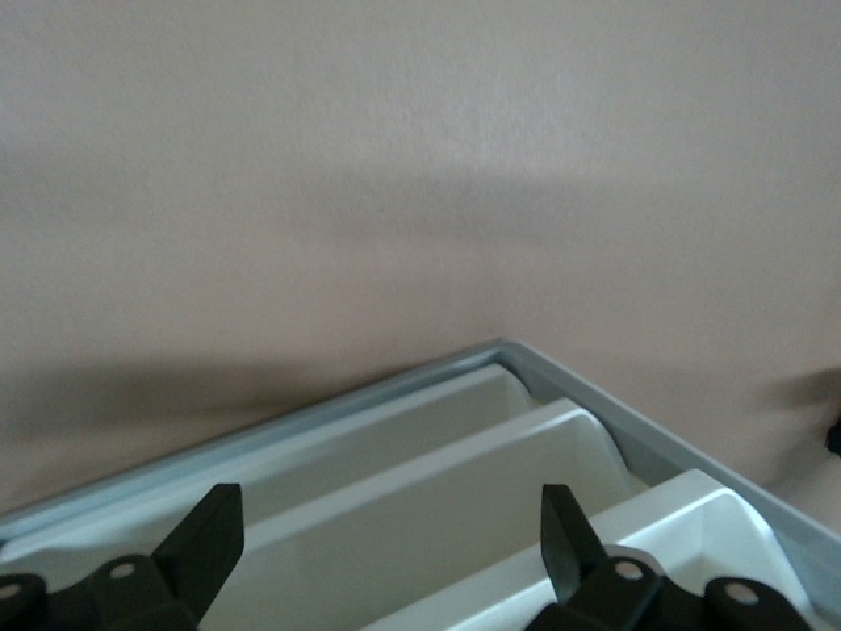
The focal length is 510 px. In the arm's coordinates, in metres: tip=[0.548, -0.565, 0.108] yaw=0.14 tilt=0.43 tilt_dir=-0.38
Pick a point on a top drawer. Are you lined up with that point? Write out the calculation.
Top drawer: pixel (434, 460)
Where the gripper would land: (323, 382)
Offset right in the image ≈ 0.028 m
Offset up in the image ≈ -0.004 m
Image right, in the arm's axes = (cos(yaw), sin(yaw)) = (cos(0.14), sin(0.14)) = (0.990, 0.140)
Image up, in the arm's axes = (-sin(yaw), cos(yaw)) = (-0.140, 0.990)
Move = offset right * image right + offset up * image up = 0.028 * (0.990, 0.140) + (-0.004) * (-0.140, 0.990) = (0.028, 0.000) m
New position = tip + move = (0.548, -0.565) + (0.028, 0.000) = (0.576, -0.565) m
Length of the move = sqrt(0.028^2 + 0.000^2) = 0.028 m
Lined up (within 0.02 m)? 0.028 >= 0.02, so no
